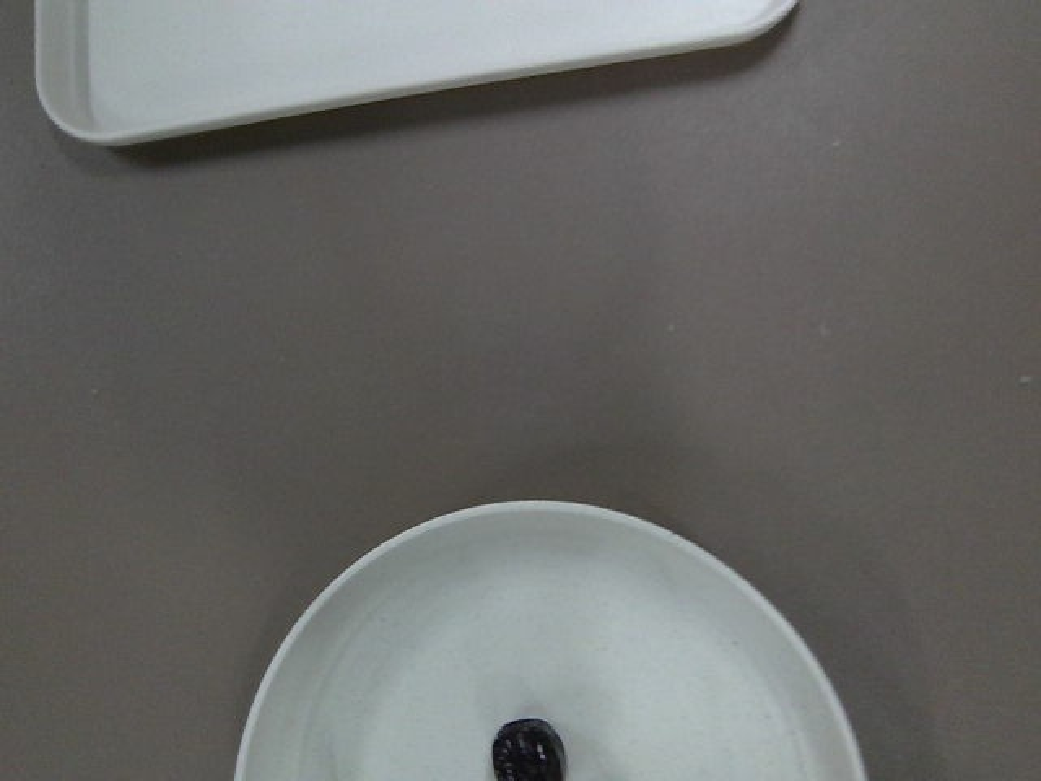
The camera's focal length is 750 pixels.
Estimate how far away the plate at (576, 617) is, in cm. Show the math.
True size: about 16.2 cm
Opposite edges: (285, 641), (801, 641)
Size in pixels = 801 - 285 = 516 px
Depth = focal length * true size / size in pixels = 750 * 16.2 / 516 = 23.5 cm
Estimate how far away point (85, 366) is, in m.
0.297
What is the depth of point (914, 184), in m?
0.265
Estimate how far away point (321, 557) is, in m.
0.275
